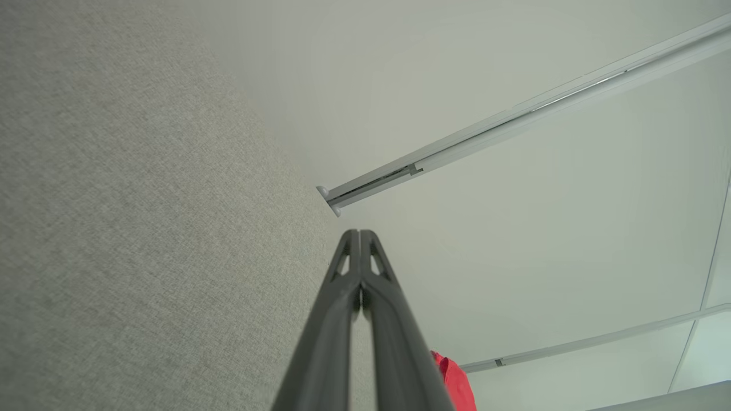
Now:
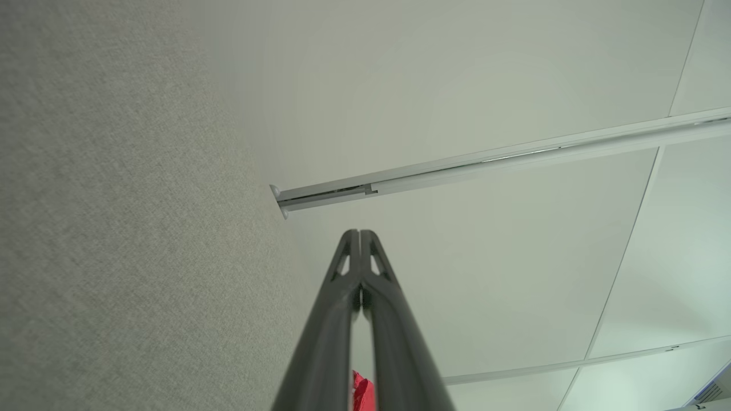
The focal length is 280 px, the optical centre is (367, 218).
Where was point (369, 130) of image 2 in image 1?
[402, 108]
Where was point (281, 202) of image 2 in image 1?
[330, 201]
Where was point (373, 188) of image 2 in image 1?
[418, 167]
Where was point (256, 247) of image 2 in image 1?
[311, 242]
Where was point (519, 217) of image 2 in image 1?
[590, 162]
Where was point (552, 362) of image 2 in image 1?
[661, 319]
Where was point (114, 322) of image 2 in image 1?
[195, 322]
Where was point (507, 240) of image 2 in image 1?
[580, 191]
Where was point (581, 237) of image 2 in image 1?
[671, 170]
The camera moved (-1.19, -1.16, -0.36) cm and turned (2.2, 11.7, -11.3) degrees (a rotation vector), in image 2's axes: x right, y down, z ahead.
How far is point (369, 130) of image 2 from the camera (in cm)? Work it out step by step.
Match in image 1: (402, 108)
Lens distortion: small
Corrected for the turn = (402, 108) rotated by (-2.2, -11.7, 11.3) degrees = (364, 125)
Shift in x = 364 - 369 = -5 px, too small to triangulate
Estimated depth ≈ 68.0 cm
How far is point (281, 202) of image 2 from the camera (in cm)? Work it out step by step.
Match in image 1: (330, 201)
Lens distortion: small
Corrected for the turn = (330, 201) rotated by (-2.2, -11.7, 11.3) degrees = (273, 198)
Shift in x = 273 - 281 = -8 px, too small to triangulate
Estimated depth ≈ 80.1 cm
